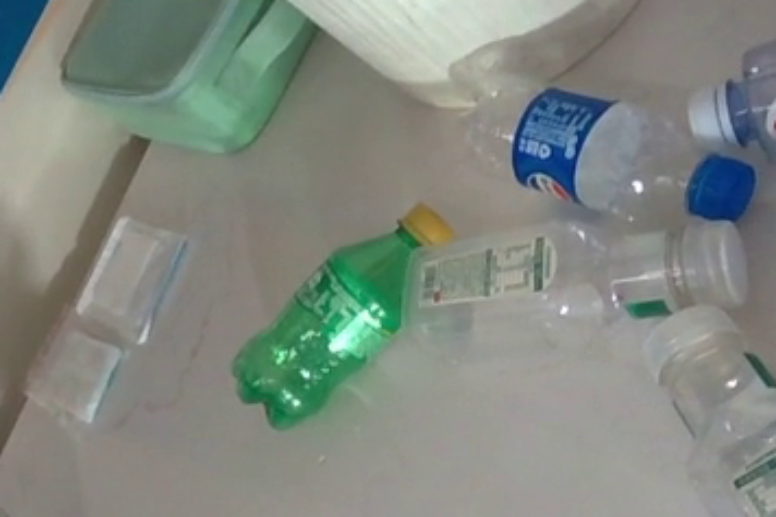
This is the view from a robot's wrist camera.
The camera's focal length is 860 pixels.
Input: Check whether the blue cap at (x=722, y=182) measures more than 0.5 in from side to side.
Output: yes
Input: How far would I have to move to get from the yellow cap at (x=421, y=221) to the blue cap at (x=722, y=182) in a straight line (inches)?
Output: 6.4 in or so.
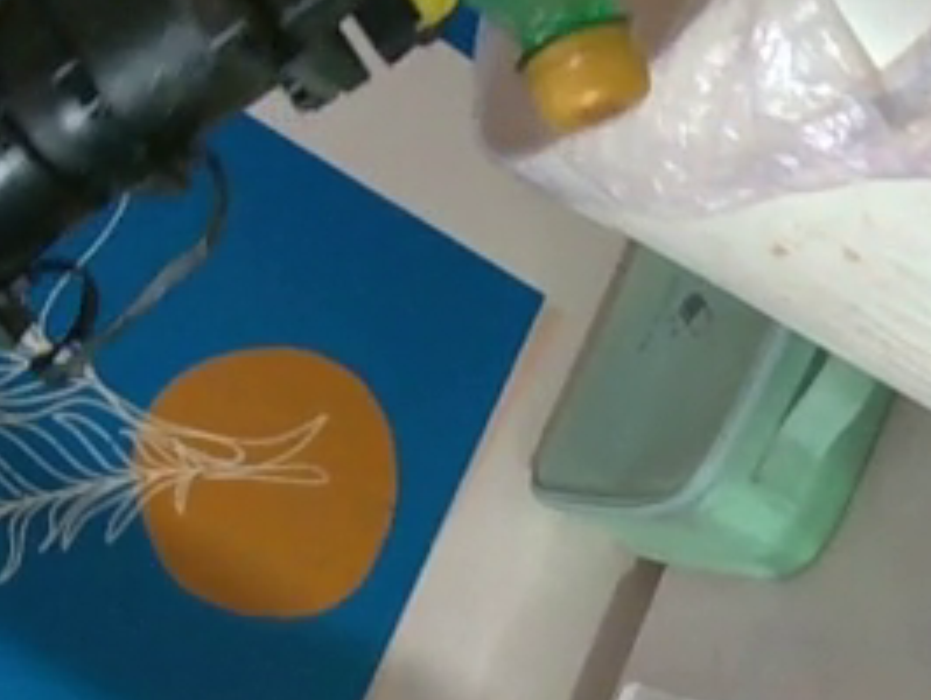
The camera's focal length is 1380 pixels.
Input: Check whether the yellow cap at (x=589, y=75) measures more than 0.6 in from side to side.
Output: yes
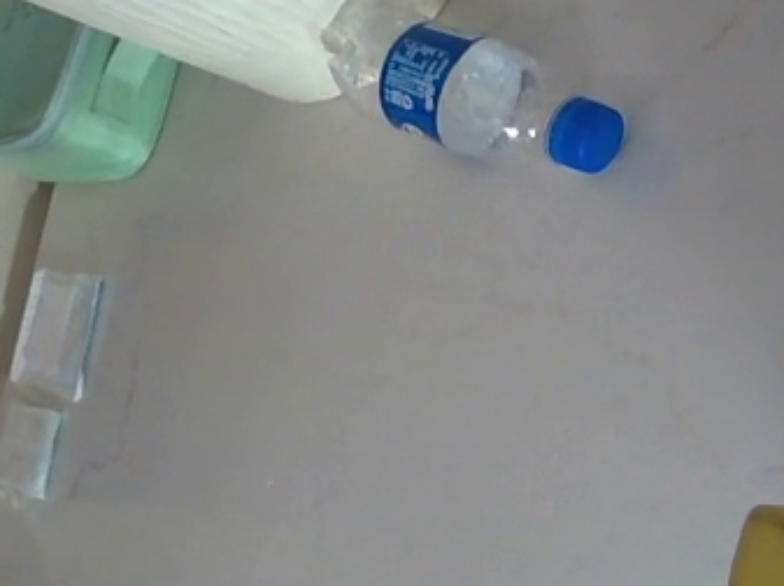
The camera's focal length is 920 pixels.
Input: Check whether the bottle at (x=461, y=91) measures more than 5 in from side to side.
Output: no
